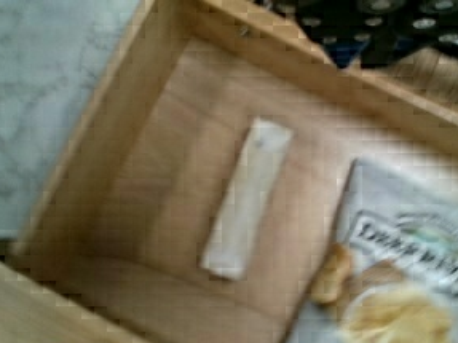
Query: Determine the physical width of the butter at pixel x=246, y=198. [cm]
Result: 3.1 cm
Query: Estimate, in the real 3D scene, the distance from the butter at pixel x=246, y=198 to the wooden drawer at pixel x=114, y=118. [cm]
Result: 10.8 cm
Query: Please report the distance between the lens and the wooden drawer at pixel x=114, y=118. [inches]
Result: 13.5 in
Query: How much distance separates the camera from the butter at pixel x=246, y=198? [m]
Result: 0.355 m
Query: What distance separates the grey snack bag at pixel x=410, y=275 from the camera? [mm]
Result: 334 mm
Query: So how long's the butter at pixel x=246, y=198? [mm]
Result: 118 mm
